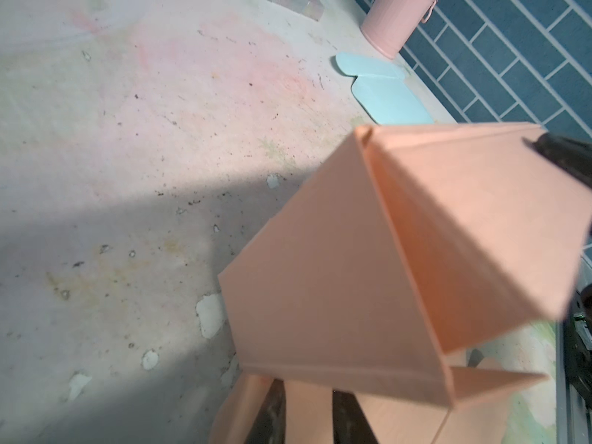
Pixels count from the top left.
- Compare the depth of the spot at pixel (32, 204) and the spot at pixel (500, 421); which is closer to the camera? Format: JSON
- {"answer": "spot at pixel (32, 204)"}
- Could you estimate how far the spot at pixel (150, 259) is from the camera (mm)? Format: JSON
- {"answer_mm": 128}
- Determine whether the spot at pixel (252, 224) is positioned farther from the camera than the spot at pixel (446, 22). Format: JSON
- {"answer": false}
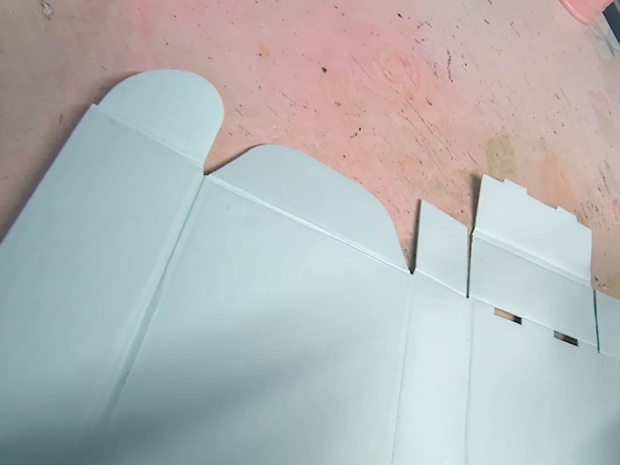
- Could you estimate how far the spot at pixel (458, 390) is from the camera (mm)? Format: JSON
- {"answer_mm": 193}
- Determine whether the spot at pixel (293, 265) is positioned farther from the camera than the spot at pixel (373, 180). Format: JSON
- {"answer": false}
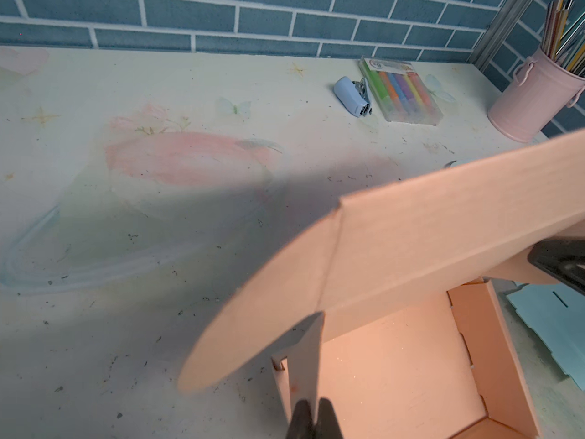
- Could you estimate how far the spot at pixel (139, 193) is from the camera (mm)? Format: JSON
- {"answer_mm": 305}
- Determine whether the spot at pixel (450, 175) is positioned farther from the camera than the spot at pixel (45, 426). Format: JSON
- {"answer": false}
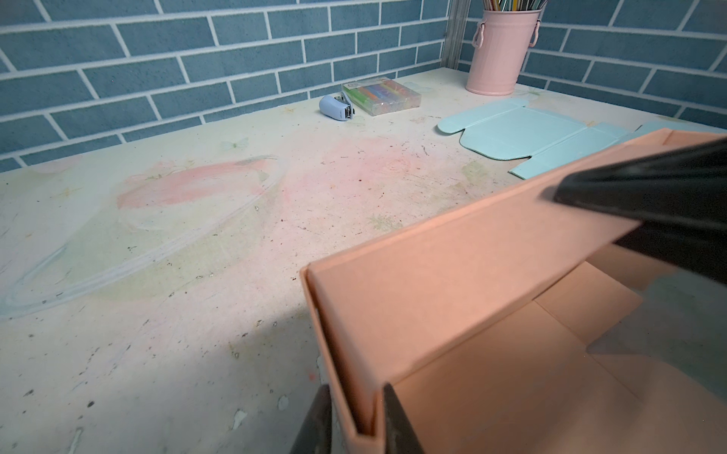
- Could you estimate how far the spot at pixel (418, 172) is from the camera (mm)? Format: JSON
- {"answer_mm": 310}
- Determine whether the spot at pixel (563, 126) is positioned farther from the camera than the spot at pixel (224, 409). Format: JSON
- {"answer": true}
